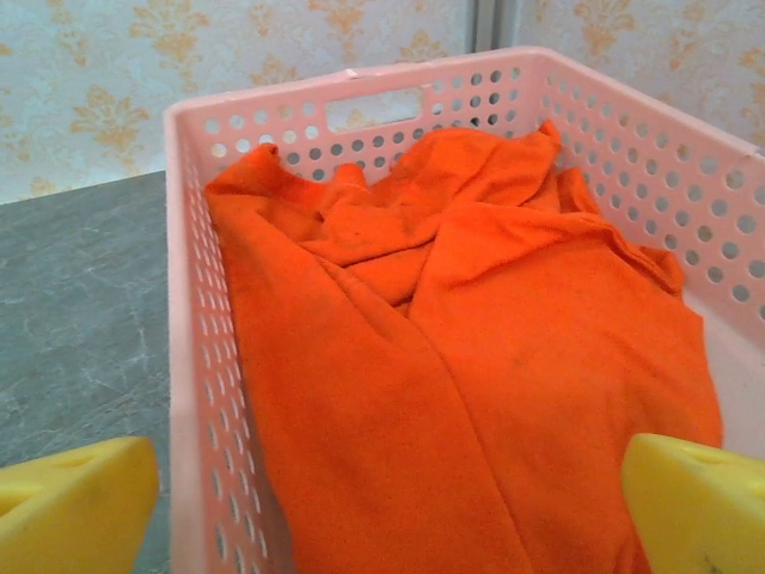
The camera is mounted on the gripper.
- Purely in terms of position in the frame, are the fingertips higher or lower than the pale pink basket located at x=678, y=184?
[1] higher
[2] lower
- [2] lower
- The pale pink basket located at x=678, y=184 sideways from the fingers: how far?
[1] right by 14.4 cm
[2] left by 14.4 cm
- [1] right by 14.4 cm
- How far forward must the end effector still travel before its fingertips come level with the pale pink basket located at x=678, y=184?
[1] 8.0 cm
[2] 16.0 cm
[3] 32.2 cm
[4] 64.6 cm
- [2] 16.0 cm
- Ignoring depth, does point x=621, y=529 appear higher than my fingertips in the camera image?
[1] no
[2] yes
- [1] no
